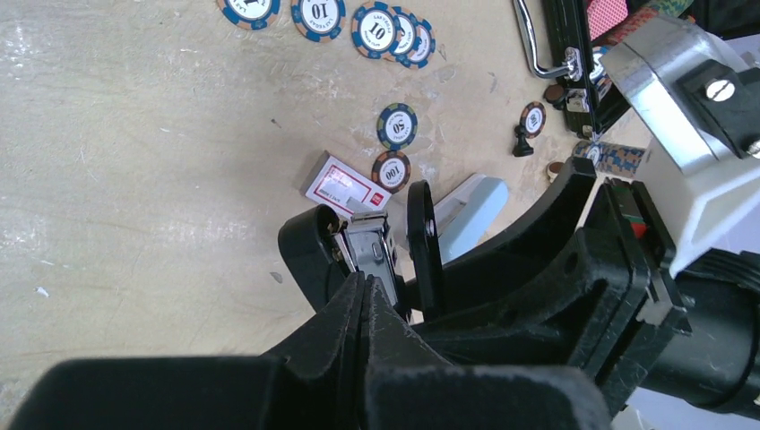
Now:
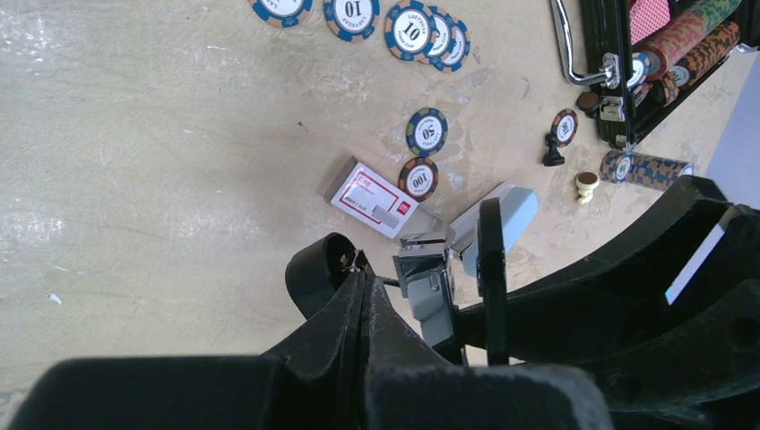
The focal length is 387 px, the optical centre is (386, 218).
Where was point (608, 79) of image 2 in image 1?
[571, 72]
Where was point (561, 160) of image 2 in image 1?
[530, 151]
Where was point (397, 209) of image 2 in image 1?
[370, 200]
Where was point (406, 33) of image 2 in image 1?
[372, 33]
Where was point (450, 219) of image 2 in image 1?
hidden
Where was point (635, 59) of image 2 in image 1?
[597, 53]
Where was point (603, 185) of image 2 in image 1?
hidden
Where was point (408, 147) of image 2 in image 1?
[379, 141]
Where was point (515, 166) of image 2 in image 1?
[486, 157]
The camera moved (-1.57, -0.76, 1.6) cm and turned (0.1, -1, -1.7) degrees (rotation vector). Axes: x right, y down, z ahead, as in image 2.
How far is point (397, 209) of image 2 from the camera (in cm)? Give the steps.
Same point in image 1: (370, 200)
Lens distortion: small
Without the rotation = (370, 200) rotated by (-0.1, 1, 1.7) degrees = (377, 200)
Shift in x = 377 - 397 = -20 px
Pixels from centre = 377 - 386 = -9 px
Depth = (focal length * move right - pixels from centre * move ahead) / shift = (387 * (-1.57) - (-9) * 1.6) / (-20) = (-607.59 - (-14.4)) / (-20) = -593.19 / (-20) = 29.7 cm
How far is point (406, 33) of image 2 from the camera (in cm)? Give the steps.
Same point in image 1: (372, 33)
Lens distortion: small
Without the rotation = (372, 33) rotated by (-0.1, 1, 1.7) degrees = (384, 34)
Shift in x = 384 - 406 = -22 px
Pixels from centre = 384 - 386 = -2 px
Depth = (focal length * move right - pixels from centre * move ahead) / shift = (387 * (-1.57) - (-2) * 1.6) / (-22) = (-607.59 - (-3.2)) / (-22) = -604.39 / (-22) = 27.5 cm
